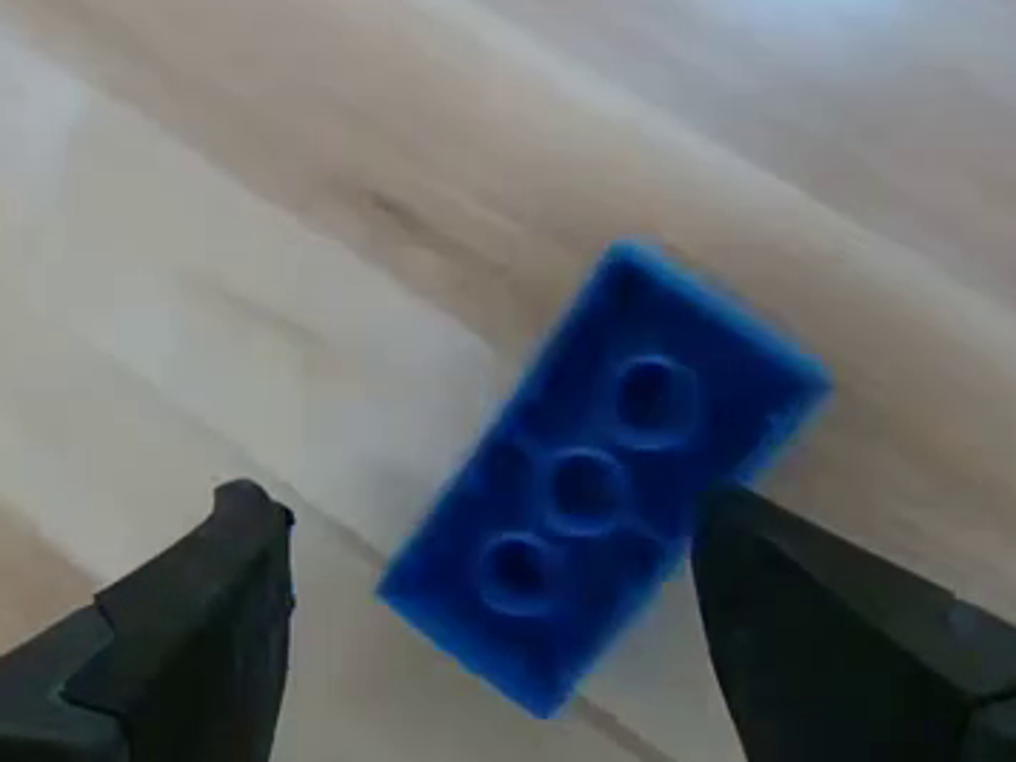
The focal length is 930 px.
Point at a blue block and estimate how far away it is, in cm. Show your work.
Pixel: (600, 515)
Edges: (471, 672), (729, 303)
Apparent size = √((729 − 471)² + (672 − 303)²) = 450 px
Actual size ≈ 6.5 cm
Distance = focal length × actual size ÷ apparent size = 930 × 6.5 ÷ 450 = 13.4 cm
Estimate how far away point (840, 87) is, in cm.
12.5
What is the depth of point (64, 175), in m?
0.172
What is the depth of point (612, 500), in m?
0.127
